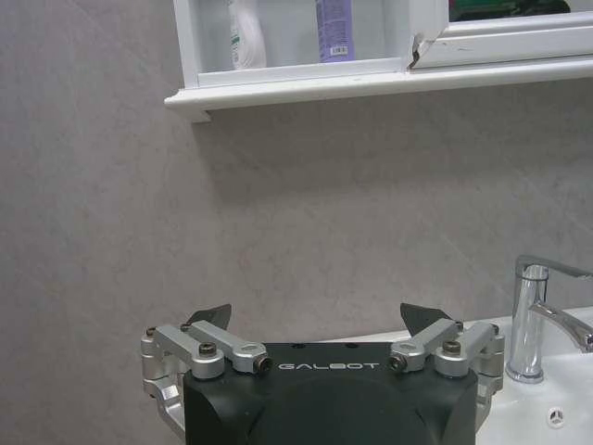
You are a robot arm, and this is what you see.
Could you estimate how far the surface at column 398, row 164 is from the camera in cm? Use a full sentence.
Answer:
Judging by eye, the surface at column 398, row 164 is 57.2 cm from the camera.
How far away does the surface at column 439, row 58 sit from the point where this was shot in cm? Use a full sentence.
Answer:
The distance from the camera to the surface at column 439, row 58 is 44.2 cm.
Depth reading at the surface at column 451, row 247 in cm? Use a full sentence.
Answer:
The z-distance from the camera to the surface at column 451, row 247 is 60.0 cm.
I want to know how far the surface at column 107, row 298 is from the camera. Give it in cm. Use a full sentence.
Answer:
The estimated depth of the surface at column 107, row 298 from the camera is 57.8 cm.
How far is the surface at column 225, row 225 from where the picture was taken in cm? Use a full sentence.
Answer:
Measured from the camera, the surface at column 225, row 225 is 56.9 cm away.
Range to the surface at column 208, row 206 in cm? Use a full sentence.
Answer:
From the viewpoint of this photo, the surface at column 208, row 206 is 56.3 cm away.
